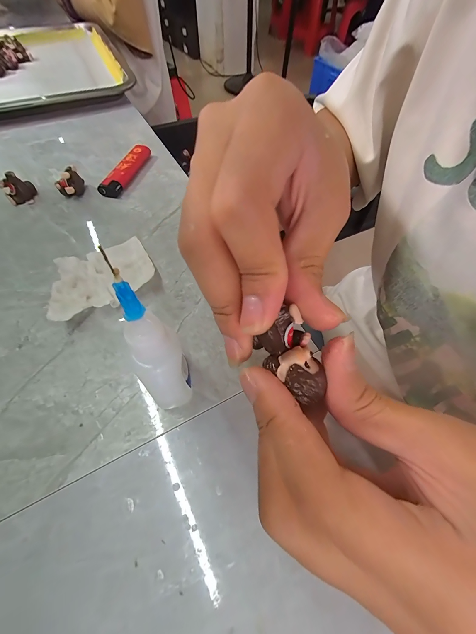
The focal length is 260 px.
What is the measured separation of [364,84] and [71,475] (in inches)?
12.80

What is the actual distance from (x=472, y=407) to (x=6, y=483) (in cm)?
28.6

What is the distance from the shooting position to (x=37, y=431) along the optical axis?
0.452 ft

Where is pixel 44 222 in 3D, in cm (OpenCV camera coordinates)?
(-16.7, -8.1, 22.4)

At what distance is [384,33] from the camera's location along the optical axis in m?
0.190

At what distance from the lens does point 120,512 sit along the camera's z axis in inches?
4.74

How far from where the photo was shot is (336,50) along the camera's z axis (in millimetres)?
1442

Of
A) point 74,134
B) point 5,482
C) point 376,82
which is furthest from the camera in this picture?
point 74,134

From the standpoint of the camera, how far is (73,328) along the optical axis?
0.170 metres

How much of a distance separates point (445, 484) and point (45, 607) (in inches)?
6.15

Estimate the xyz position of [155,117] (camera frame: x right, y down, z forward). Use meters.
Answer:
(-0.244, -0.591, 0.770)

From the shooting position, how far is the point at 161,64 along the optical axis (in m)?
0.701

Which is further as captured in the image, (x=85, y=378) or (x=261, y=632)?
(x=85, y=378)

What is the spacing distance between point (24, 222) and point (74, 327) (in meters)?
0.128

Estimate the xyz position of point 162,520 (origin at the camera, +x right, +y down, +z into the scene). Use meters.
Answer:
(-0.034, 0.093, 0.119)

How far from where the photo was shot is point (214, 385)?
0.499ft

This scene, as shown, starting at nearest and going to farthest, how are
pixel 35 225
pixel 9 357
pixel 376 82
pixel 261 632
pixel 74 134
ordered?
pixel 261 632, pixel 9 357, pixel 376 82, pixel 35 225, pixel 74 134

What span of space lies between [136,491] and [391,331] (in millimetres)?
196

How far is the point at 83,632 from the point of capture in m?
0.100

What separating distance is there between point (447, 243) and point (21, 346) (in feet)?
0.914

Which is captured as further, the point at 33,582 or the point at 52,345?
the point at 52,345

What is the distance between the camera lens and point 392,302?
0.193 metres

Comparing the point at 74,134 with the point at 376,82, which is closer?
the point at 376,82
